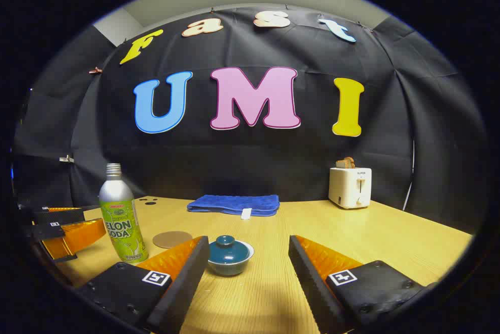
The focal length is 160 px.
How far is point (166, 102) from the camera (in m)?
0.652
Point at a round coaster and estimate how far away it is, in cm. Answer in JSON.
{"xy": [166, 239], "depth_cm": 31.3}
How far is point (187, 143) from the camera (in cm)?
69.4
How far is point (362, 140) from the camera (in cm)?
60.1
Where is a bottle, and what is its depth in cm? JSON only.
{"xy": [117, 196], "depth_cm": 18.2}
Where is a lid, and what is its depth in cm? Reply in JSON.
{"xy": [229, 252], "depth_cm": 20.0}
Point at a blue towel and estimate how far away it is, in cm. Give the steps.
Position in the image: (211, 203)
Endpoints: (187, 205), (279, 205)
Span in the image = 279 - 187 = 92 px
Physical span ≈ 35.0 cm
Distance = focal length · physical span / span in the image = 160 · 35.0 / 92 = 60.9 cm
